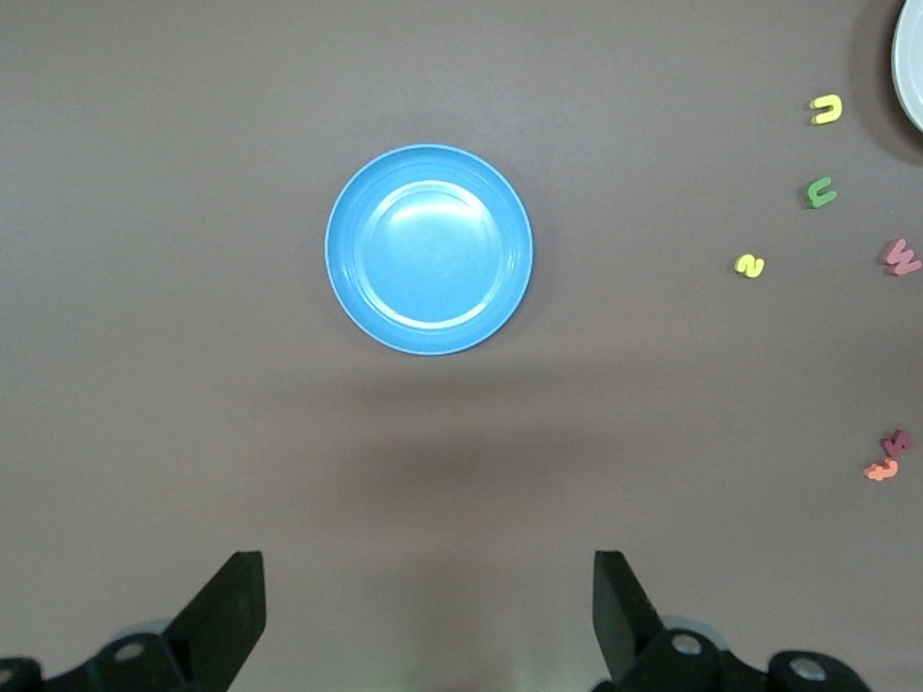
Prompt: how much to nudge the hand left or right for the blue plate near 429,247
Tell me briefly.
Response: 26 mm left or so.

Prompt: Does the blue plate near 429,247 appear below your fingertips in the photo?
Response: No.

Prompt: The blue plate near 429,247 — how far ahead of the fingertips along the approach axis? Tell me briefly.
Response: Around 394 mm forward.

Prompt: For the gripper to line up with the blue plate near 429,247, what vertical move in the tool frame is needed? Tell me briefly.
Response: Target offset 131 mm up.

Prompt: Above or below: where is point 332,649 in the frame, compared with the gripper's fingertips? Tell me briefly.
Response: Point 332,649 appears below the gripper's fingertips in the frame.

